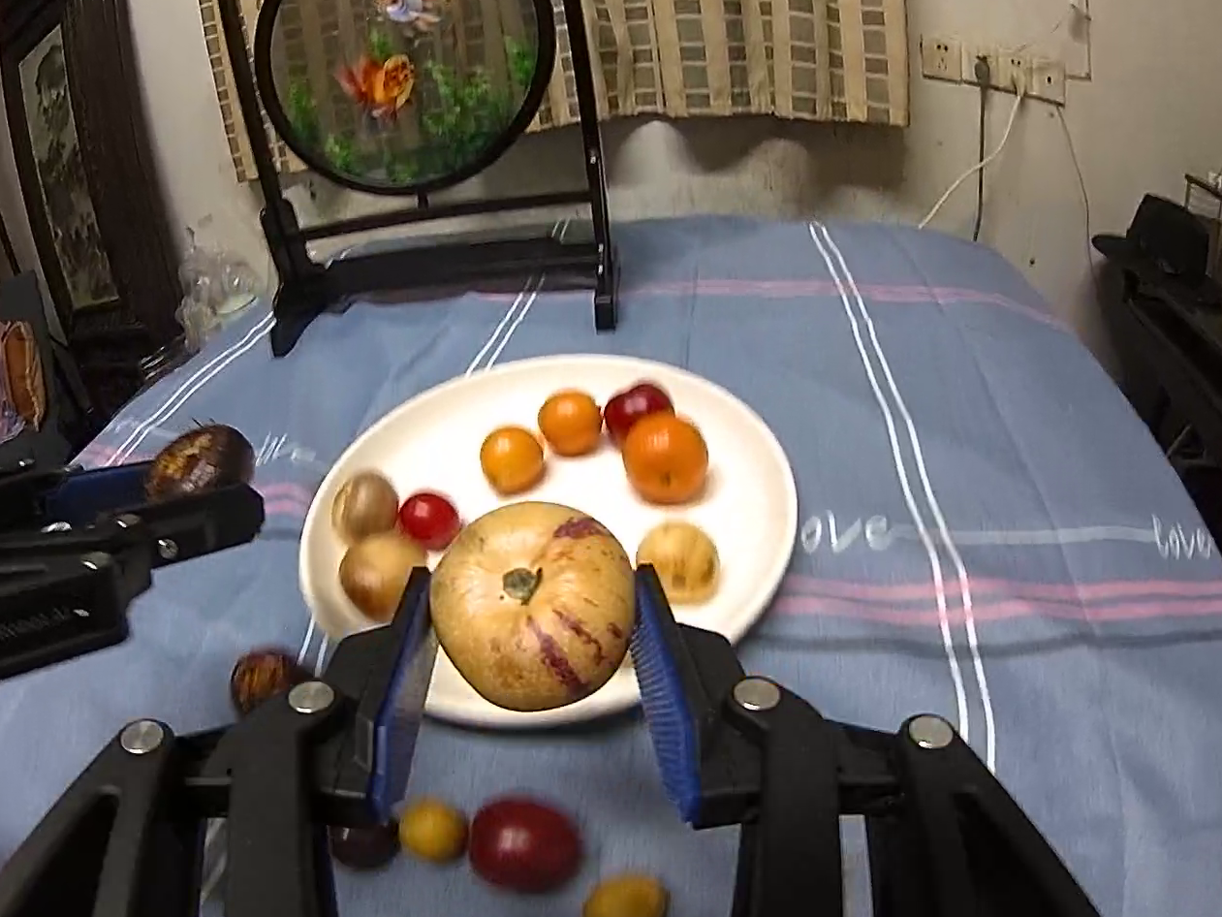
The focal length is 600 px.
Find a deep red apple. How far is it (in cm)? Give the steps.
Pixel: (643, 396)
Edge pixels: (606, 428), (662, 389)
Span in pixels = √((662 − 606)² + (428 − 389)²) = 68 px
True span ≈ 3.9 cm
Distance from the camera = focal length × true span ÷ span in pixels = 600 × 3.9 ÷ 68 = 34.4 cm
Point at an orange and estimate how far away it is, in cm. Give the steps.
Pixel: (666, 449)
Edge pixels: (665, 412), (665, 503)
Span in pixels = 503 − 412 = 91 px
True span ≈ 4.7 cm
Distance from the camera = focal length × true span ÷ span in pixels = 600 × 4.7 ÷ 91 = 31.0 cm
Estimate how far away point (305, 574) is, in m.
0.273
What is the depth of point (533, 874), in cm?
15.5
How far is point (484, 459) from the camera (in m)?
0.332
